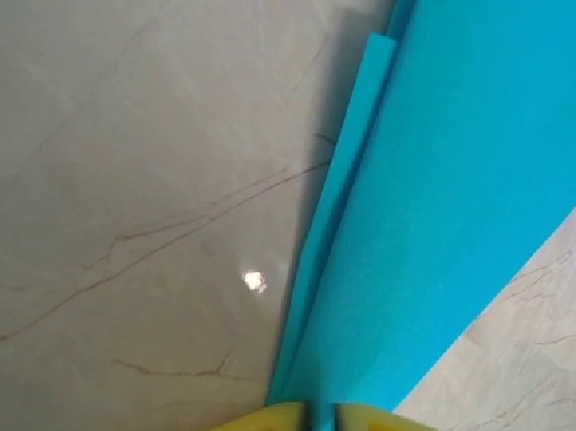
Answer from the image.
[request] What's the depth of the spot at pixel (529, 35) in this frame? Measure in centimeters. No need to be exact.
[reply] 10 centimeters
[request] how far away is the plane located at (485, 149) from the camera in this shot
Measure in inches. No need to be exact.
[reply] 4 inches
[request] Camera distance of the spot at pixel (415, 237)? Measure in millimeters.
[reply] 94 millimeters
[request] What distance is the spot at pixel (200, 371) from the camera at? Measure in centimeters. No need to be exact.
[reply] 8 centimeters
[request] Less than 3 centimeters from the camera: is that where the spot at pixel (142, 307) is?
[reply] No
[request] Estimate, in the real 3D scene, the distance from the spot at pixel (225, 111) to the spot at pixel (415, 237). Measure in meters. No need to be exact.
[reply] 0.04 meters
